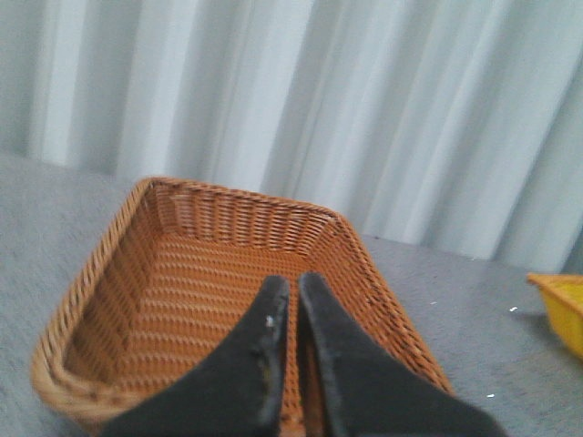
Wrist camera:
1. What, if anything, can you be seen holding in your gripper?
Nothing that can be seen
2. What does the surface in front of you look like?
It is a plain grey surface with a pale, vertically folded or ribbed backdrop behind it.
3. For the brown wicker basket @ (110,274), what's the left/right correction for the gripper? No need to be exact.
Left: 13 cm.
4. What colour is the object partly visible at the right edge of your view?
It is yellow.
5. Does the TCP fall short of the brown wicker basket @ (110,274) after 50 cm along its heading? Write 1 for yes and 0 for no.
0
